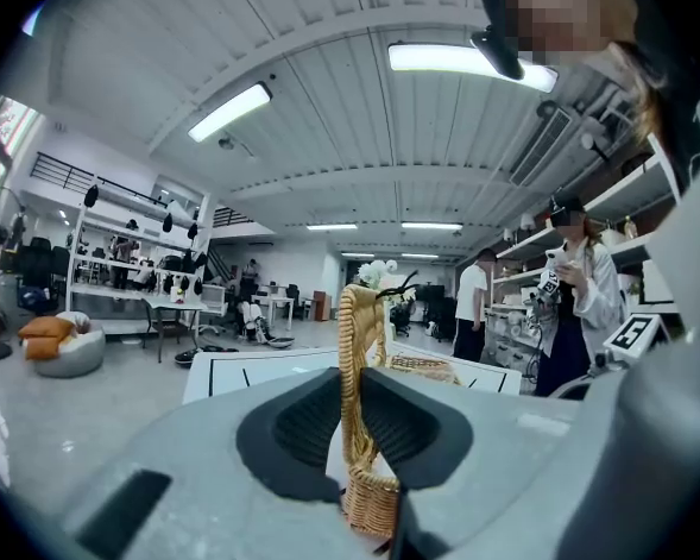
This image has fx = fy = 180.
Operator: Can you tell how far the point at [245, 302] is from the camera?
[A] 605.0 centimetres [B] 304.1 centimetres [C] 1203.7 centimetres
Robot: [B]
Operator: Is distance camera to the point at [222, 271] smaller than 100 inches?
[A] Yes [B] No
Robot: [B]
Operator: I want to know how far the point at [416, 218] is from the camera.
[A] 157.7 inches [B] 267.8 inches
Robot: [A]
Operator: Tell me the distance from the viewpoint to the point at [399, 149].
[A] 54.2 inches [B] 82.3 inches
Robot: [B]
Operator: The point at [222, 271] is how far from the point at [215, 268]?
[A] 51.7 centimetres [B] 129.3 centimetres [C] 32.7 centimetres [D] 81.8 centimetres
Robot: [C]
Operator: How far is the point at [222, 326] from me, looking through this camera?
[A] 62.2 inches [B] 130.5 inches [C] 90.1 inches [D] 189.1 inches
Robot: [B]
